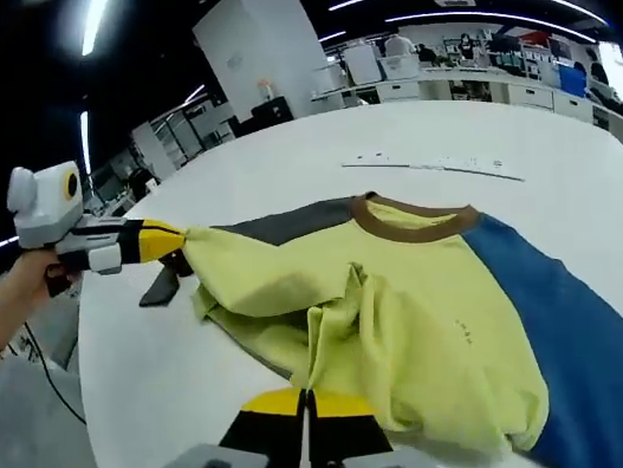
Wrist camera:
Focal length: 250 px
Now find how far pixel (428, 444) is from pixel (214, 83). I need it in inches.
146.5 in.
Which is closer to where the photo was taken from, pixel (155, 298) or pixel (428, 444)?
Pixel (428, 444).
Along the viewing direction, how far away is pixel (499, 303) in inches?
5.3 in.
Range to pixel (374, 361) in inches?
4.4 in.
